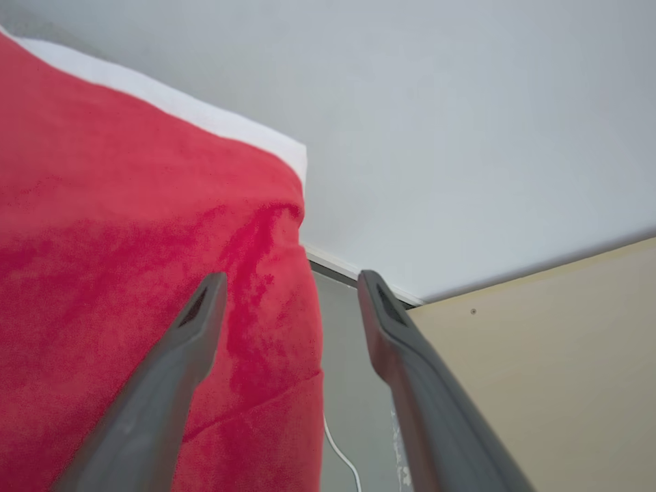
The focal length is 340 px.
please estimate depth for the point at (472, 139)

48.3 centimeters

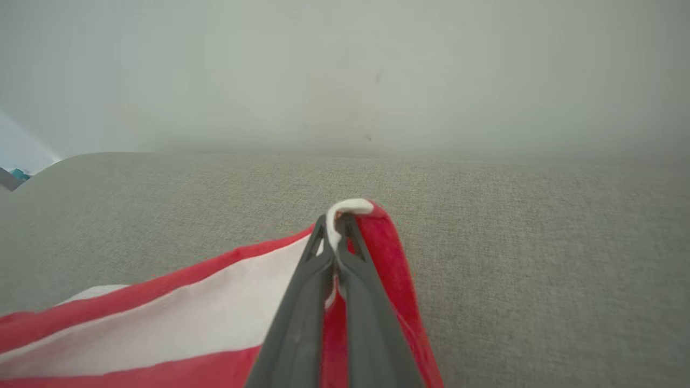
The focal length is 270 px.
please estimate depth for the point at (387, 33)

27.1 centimeters

